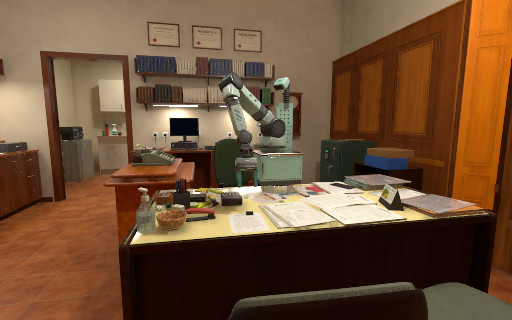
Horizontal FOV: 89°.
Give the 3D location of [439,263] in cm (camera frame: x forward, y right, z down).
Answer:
(123.9, 86.5, 48.8)

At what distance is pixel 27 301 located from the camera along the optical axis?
173.3 centimetres

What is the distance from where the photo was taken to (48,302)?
1.724m

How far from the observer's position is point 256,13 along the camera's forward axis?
4258mm

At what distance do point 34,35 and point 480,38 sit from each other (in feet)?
16.870

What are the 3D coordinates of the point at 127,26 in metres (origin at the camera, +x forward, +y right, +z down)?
(3.895, -1.904, -1.978)

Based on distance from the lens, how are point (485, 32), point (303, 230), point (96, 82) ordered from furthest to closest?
point (96, 82)
point (485, 32)
point (303, 230)

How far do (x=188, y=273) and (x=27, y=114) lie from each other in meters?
4.250

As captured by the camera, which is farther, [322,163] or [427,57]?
[322,163]

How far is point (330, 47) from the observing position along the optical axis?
4593 mm

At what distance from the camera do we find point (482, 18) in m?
1.971

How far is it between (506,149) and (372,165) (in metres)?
1.054

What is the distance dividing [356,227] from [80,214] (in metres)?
3.606

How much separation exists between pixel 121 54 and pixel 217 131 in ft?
5.945

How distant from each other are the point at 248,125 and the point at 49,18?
3194 millimetres

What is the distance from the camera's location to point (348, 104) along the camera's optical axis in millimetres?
4156

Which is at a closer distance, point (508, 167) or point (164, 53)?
point (508, 167)

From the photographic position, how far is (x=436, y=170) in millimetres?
2652

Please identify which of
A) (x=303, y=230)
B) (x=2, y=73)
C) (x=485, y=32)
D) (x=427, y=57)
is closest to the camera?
(x=303, y=230)

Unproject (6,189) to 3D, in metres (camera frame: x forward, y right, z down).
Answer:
(3.181, -3.019, 0.357)

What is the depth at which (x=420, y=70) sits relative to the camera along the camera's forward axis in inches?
110.17

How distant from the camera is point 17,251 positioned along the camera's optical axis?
7.927 feet

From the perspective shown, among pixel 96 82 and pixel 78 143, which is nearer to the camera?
pixel 78 143
